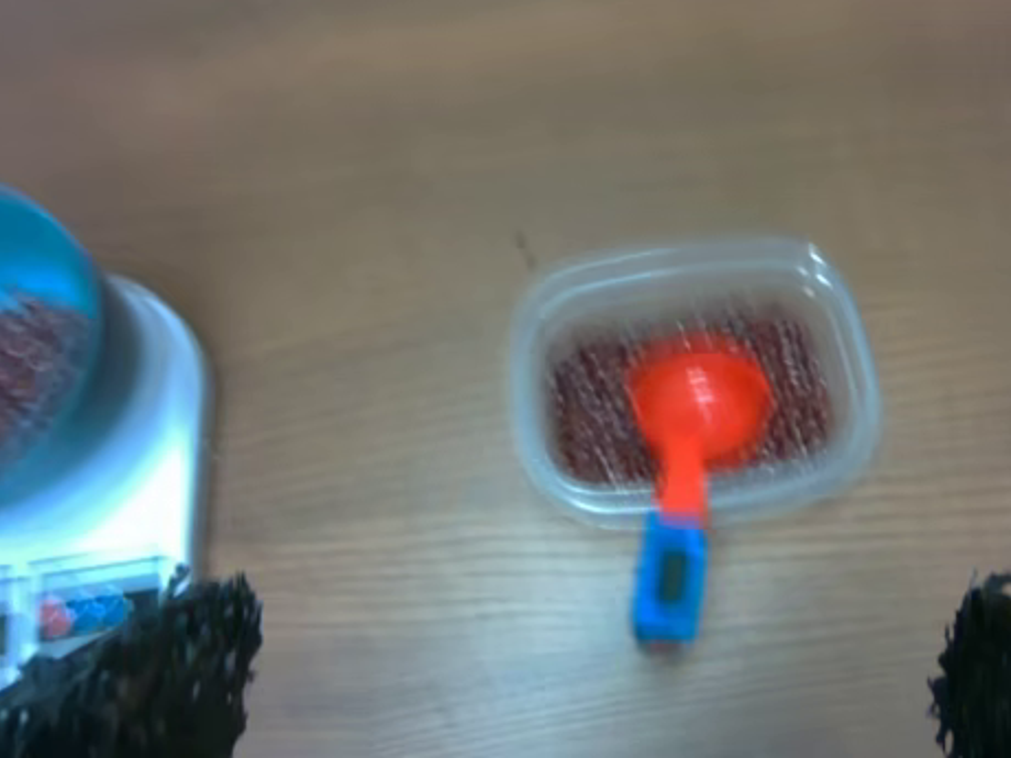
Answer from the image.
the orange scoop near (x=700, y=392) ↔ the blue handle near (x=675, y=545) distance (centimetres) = 8.9
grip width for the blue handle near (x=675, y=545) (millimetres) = 25
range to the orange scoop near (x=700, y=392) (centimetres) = 34.3
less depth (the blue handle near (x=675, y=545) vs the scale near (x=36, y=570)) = blue handle
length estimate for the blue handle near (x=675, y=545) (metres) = 0.047
